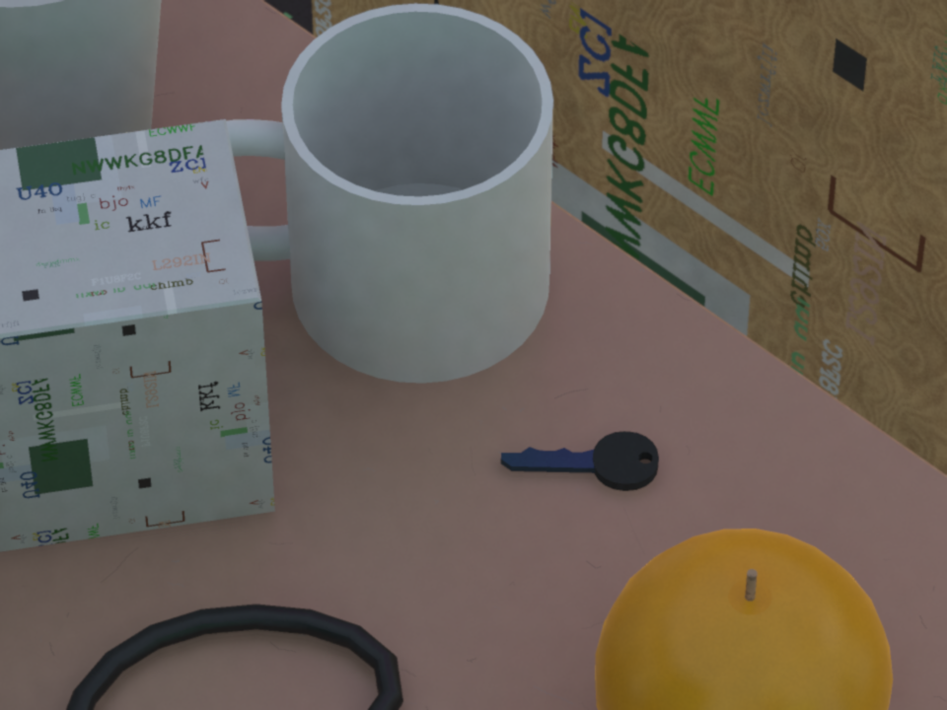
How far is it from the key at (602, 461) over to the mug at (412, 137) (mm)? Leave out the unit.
115
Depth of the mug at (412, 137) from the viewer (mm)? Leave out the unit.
1196
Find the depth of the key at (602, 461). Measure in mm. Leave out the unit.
1149
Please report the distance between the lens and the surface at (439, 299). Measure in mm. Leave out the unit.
1143
